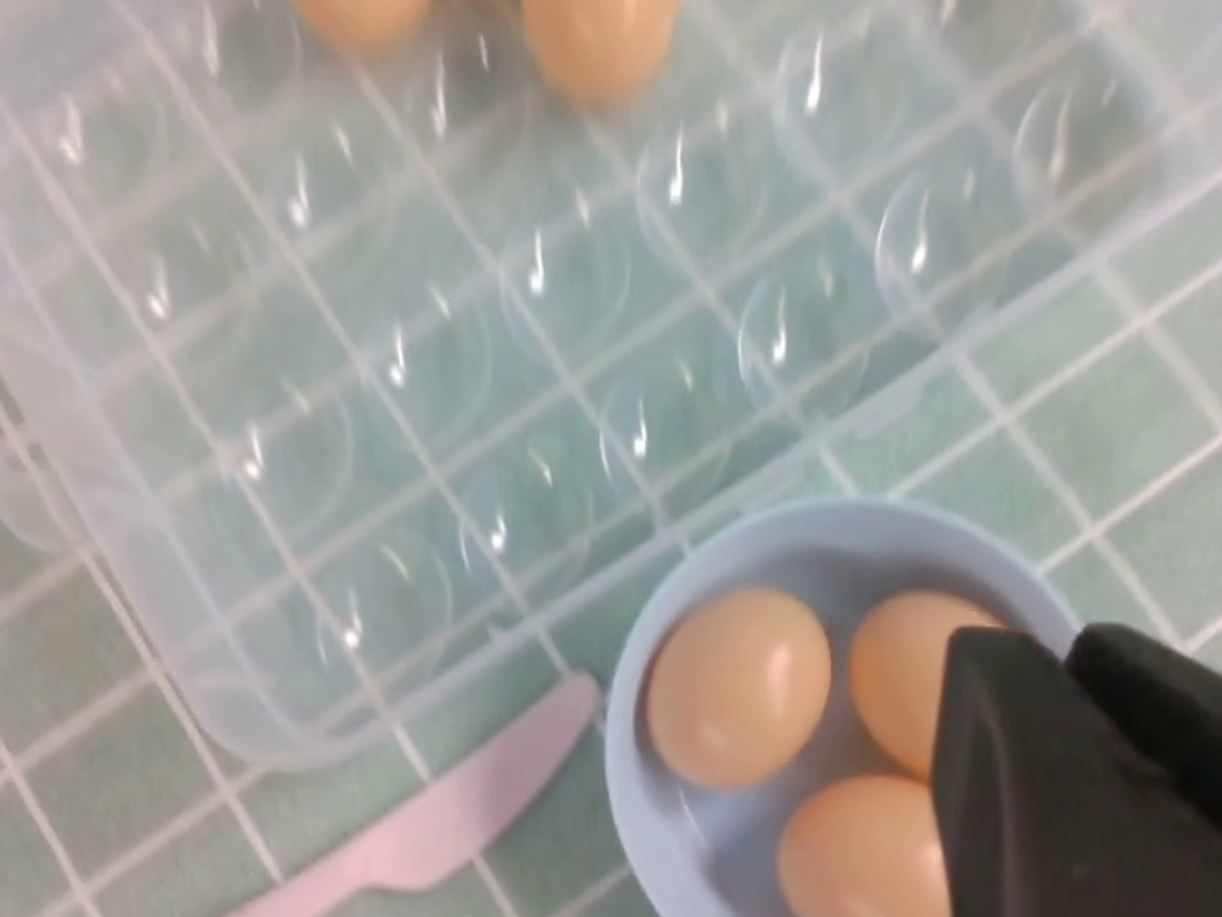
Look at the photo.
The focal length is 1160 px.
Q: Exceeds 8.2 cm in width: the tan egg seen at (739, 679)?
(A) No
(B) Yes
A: A
